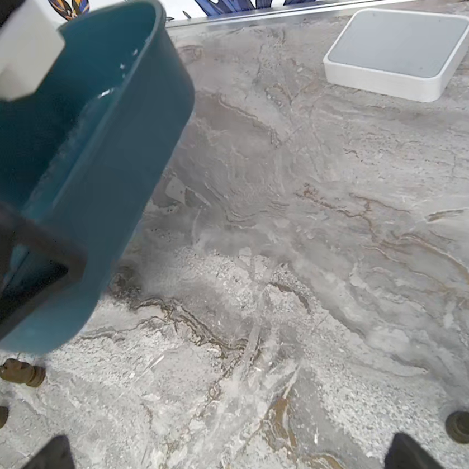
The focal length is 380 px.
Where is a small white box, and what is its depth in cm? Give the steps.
Location: (396, 53)
Edges: (336, 40), (459, 62)
Apparent size = √((459 − 336)² + (62 − 40)²) = 125 px
True size ≈ 10.7 cm
Depth = focal length × true size / apparent size = 380 × 10.7 / 125 = 32.5 cm
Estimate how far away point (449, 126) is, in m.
0.296
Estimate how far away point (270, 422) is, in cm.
24.8
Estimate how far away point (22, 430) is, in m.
0.314
